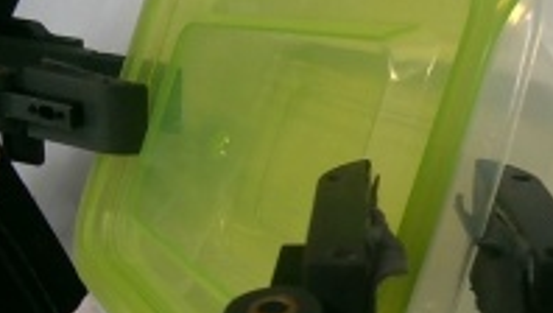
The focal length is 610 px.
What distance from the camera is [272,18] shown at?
0.189m

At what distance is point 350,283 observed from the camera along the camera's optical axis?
7.3 centimetres

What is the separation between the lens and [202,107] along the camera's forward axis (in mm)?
210

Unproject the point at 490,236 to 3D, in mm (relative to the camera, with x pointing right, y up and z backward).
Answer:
(31, -12, -85)

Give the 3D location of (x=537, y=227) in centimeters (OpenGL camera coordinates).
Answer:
(3.5, -1.0, -7.7)

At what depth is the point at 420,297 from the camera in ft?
0.307

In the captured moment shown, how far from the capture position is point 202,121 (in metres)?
0.211

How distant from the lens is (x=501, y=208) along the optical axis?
0.281 ft

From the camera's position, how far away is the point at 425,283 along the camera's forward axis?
93 millimetres

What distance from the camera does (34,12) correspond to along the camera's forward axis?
486 millimetres

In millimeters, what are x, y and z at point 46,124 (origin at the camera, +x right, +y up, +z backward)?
(-72, 10, -207)

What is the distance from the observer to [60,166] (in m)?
0.379
